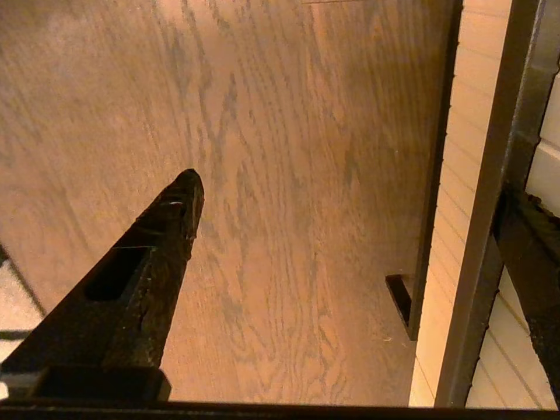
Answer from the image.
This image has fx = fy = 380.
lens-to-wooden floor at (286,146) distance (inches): 15.4
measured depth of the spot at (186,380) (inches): 22.7
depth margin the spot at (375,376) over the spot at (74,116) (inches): 9.7
